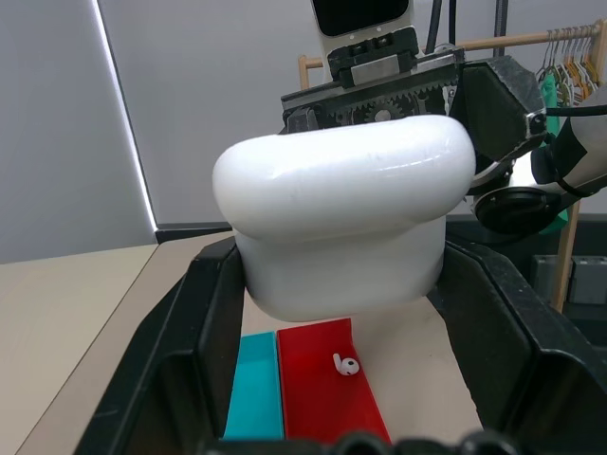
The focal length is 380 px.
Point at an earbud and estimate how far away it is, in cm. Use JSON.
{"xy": [348, 367], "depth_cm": 32.1}
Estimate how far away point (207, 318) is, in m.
0.066
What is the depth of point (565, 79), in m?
0.799
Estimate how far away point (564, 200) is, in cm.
31.9
